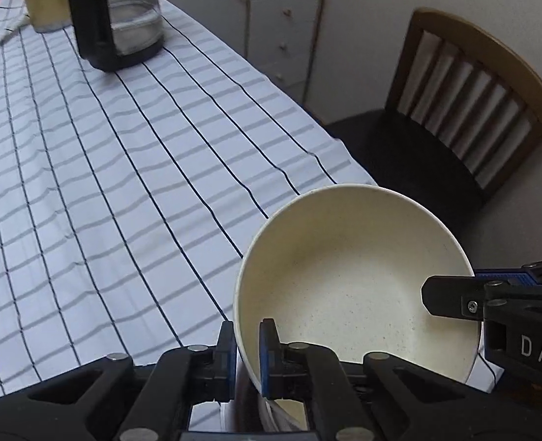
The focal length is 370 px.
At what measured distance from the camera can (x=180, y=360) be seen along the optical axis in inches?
3.58

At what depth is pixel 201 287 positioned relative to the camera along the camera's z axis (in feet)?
1.100

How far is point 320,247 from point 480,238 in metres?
1.047

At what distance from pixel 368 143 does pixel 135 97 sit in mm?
610

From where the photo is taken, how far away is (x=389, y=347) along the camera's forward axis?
18.0 centimetres

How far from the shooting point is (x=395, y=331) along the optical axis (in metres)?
0.184

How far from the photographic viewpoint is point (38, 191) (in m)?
0.375

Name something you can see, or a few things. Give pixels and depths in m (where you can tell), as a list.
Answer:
- glass coffee pot (118,30)
- cream speckled bowl (355,291): 0.191 m
- checked cloth (65,187): 0.382 m

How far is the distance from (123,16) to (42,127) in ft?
0.656

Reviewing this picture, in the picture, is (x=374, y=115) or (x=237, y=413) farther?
(x=374, y=115)

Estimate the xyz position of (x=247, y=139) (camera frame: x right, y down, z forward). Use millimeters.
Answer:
(-28, -99, 444)

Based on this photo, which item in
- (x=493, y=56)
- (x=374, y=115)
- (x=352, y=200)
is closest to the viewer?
(x=352, y=200)

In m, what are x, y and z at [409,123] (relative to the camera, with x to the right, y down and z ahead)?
(0.397, -0.276, 0.973)

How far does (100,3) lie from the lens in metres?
0.392

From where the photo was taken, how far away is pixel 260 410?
0.265 m

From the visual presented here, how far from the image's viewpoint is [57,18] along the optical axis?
1.903 ft

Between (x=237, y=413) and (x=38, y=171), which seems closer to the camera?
(x=237, y=413)

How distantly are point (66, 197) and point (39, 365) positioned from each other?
0.633 feet
